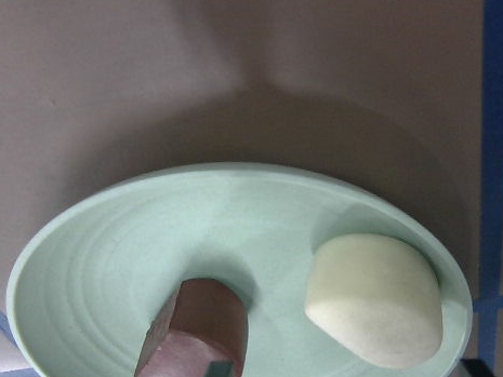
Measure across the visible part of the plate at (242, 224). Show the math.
Actual span ≈ 18.7 cm
Edge pixels: (15, 263), (466, 342)
Span in the image = √((466 − 15)² + (342 − 263)²) = 458 px
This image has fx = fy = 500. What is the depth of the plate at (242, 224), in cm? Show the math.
Depth = focal length × actual span / span in the image = 500 × 18.7 / 458 = 20.4 cm
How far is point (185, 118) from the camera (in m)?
0.176
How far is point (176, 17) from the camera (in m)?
0.153
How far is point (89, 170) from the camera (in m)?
0.189
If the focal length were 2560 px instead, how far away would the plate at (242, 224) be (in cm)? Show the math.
Depth = focal length × actual span / span in the image = 2560 × 18.7 / 458 = 104.5 cm
